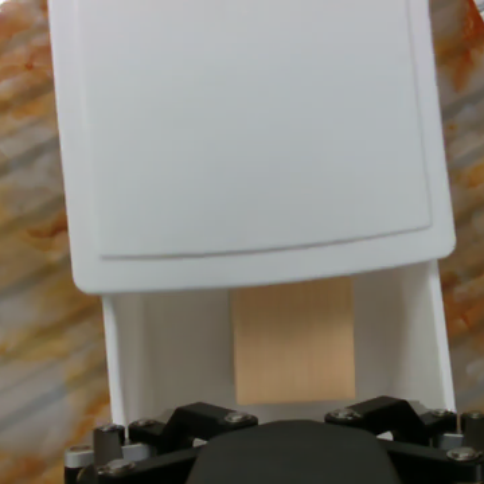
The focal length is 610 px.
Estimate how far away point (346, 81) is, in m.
0.274
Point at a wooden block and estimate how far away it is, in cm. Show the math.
Location: (295, 367)
Edges: (234, 344), (352, 337)
Apparent size = √((352 - 234)² + (344 - 337)²) = 118 px
Physical size ≈ 5.9 cm
Distance from the camera = focal length × physical size / apparent size = 610 × 5.9 / 118 = 30.5 cm
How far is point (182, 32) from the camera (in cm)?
26.5
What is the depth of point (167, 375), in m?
0.401
